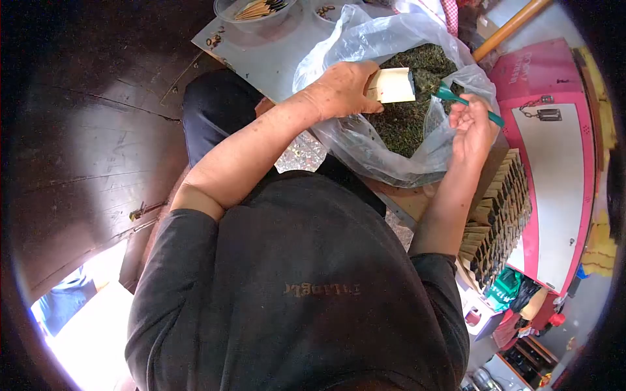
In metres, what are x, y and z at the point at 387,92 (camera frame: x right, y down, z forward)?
(0.099, -0.144, 0.249)

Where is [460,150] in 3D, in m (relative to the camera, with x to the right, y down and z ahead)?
(0.208, -0.063, 0.234)

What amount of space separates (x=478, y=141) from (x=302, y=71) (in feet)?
0.895

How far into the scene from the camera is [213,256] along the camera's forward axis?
0.559 feet

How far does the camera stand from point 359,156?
11.14 inches

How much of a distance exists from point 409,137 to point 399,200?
133 mm

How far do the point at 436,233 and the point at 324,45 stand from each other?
0.346 meters

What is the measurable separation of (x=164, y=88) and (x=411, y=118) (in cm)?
62.4

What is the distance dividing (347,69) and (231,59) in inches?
10.25

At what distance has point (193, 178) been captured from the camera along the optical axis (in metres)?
0.220

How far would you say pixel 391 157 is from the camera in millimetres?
290

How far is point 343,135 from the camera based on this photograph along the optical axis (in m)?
0.277

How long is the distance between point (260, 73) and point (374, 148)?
0.257m

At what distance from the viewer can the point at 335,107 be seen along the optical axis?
227 millimetres

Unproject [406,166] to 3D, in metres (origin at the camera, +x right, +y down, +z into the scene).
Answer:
(0.142, -0.044, 0.299)

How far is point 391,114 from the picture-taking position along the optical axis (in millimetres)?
336

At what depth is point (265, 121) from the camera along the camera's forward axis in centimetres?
22.3

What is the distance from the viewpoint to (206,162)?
22.1 cm
